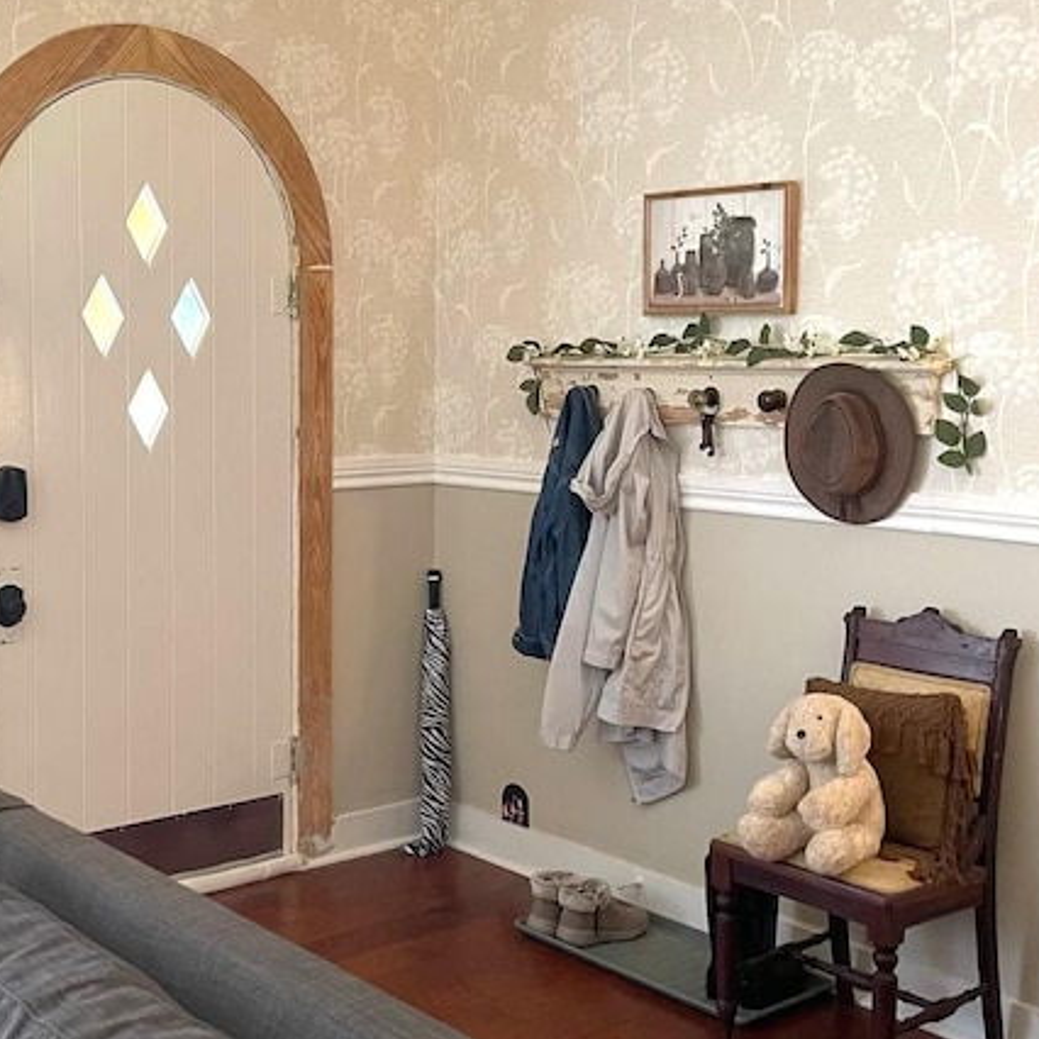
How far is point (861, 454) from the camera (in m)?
3.48
